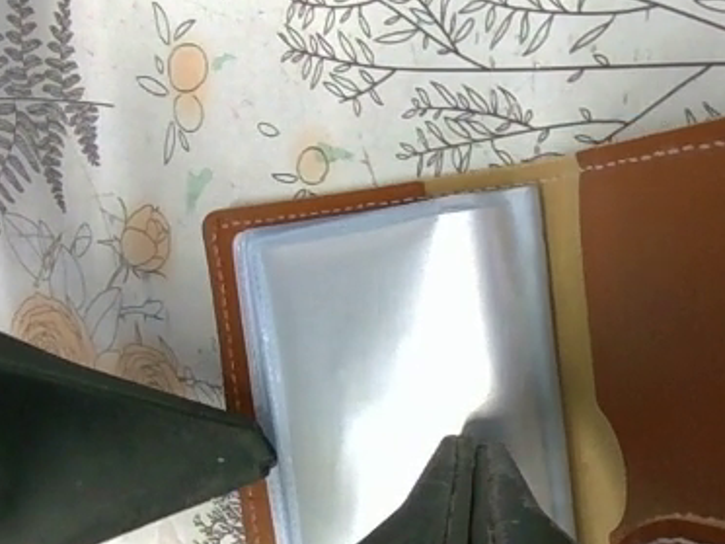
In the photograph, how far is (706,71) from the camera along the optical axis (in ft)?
0.438

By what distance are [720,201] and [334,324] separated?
7.7cm

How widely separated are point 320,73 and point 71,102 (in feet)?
0.270

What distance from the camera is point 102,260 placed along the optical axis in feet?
0.760

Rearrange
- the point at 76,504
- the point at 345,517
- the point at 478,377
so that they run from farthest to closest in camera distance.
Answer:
the point at 76,504, the point at 345,517, the point at 478,377

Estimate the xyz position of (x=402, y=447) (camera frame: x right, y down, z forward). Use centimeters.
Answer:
(0.8, 3.3, 15.8)

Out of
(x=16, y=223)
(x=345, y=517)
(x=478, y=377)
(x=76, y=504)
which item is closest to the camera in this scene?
(x=478, y=377)

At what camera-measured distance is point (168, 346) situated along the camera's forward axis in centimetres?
21.9

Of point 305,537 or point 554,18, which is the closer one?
point 554,18

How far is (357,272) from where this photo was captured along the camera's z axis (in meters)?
0.162

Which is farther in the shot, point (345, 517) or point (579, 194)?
point (345, 517)

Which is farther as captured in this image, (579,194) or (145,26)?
(145,26)

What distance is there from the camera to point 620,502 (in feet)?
0.451

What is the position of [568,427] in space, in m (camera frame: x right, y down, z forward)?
(0.036, 0.027, 0.143)

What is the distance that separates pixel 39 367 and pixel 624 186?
0.122 m

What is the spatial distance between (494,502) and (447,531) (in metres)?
0.012

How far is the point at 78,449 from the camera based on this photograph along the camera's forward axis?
18.4 centimetres

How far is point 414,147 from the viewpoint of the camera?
169 millimetres

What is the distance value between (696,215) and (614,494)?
49 mm

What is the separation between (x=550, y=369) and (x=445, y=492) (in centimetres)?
4.2

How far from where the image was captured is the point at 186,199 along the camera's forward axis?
0.210 meters

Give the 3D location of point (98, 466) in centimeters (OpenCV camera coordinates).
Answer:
(-5.6, 4.2, 18.6)

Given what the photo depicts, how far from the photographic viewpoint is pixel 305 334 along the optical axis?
172mm
